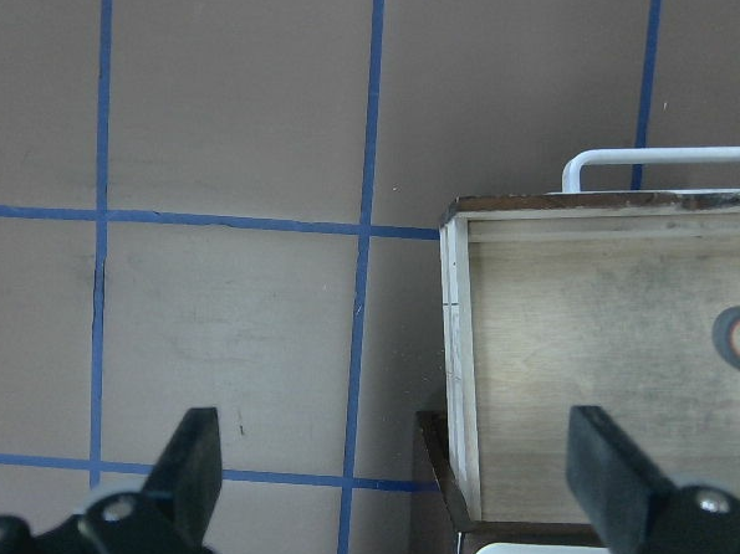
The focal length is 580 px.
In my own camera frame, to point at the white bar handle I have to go up.
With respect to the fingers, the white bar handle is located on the right.
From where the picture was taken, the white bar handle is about 391 mm away.
